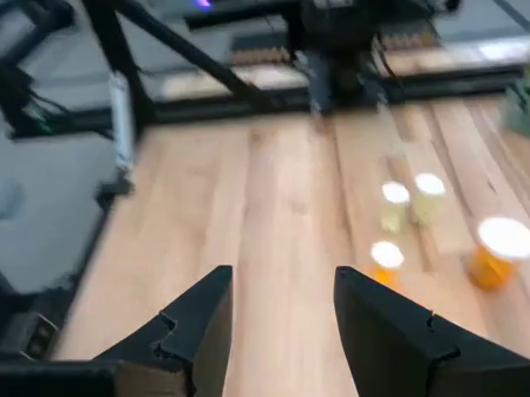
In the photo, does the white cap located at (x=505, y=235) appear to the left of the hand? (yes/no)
no
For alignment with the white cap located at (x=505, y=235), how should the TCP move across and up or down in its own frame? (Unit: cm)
Go 22.7 centimeters right and 8.7 centimeters down.
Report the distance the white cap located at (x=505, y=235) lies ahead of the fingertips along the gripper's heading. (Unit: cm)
23.2 centimeters more.
